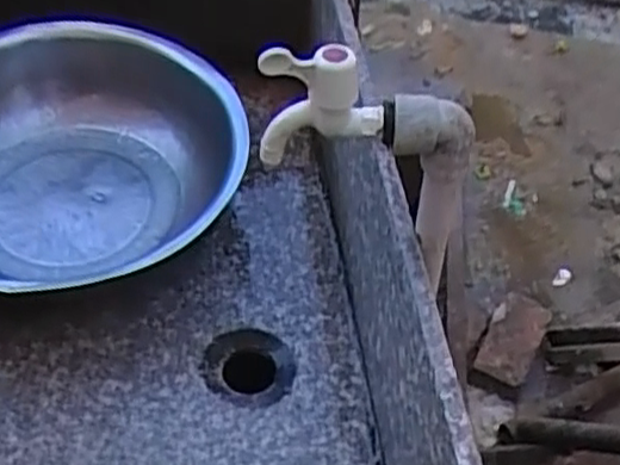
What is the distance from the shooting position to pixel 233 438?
70.1 cm

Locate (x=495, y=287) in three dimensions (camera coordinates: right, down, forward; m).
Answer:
(0.426, 0.127, 1.867)

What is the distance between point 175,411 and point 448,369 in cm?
28.8

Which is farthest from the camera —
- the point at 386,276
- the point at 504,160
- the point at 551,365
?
the point at 504,160

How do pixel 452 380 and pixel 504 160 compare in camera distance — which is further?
pixel 504 160

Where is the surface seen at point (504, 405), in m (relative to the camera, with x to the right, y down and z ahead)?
(0.379, 0.338, 1.582)

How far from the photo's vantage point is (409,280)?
581mm

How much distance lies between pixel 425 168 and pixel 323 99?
8.6cm

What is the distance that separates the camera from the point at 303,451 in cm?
70.0

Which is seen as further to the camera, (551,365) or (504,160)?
(504,160)

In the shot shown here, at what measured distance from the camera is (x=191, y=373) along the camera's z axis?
74.0 centimetres

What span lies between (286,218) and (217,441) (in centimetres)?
27.8

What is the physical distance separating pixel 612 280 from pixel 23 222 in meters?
1.493

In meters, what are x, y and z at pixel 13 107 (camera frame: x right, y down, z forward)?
(-0.335, -0.141, 0.917)

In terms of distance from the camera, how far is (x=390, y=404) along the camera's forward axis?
0.665 metres

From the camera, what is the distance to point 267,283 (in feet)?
2.720

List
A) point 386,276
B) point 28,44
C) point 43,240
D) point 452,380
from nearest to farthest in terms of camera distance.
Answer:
point 452,380 < point 386,276 < point 43,240 < point 28,44

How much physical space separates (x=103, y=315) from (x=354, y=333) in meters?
0.240

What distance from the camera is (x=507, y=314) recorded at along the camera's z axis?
173.7 centimetres

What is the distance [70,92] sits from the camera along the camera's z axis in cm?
93.4

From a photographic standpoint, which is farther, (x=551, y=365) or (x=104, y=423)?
(x=551, y=365)

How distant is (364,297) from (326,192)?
21.3 centimetres

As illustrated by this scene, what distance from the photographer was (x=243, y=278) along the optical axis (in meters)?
0.820
